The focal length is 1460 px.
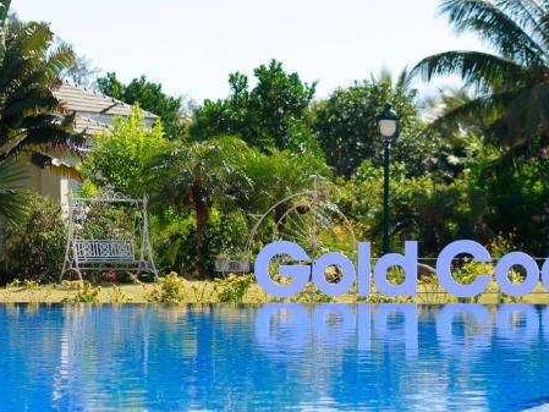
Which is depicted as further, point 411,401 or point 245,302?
point 245,302

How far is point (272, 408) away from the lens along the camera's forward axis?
419 inches

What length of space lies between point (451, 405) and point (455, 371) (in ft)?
7.57

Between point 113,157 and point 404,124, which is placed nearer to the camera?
point 113,157

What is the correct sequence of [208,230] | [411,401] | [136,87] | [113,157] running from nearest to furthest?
[411,401] → [208,230] → [113,157] → [136,87]

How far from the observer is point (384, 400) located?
11.0m

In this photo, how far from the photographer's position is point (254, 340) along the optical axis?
54.3 ft

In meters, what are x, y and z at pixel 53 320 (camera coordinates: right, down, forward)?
(-2.98, 1.56, 20.00)

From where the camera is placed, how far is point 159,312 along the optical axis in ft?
70.8

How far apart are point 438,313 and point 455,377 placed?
813cm

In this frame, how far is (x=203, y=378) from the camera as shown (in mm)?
12774

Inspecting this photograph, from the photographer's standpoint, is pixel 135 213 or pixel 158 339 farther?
pixel 135 213

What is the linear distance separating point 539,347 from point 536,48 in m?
14.8

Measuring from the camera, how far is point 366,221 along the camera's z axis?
3019 cm

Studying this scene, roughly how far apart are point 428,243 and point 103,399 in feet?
62.0

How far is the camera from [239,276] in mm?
24590

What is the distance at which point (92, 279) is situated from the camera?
2671 cm

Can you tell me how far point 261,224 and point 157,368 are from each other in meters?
14.2

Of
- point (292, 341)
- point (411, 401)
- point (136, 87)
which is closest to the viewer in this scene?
point (411, 401)

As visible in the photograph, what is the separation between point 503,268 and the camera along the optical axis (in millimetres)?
21502

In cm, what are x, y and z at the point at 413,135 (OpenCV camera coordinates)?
(398, -203, 4149)

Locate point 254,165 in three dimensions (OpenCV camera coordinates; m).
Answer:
(-0.38, -0.79, 28.51)

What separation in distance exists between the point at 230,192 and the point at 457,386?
16.9 m
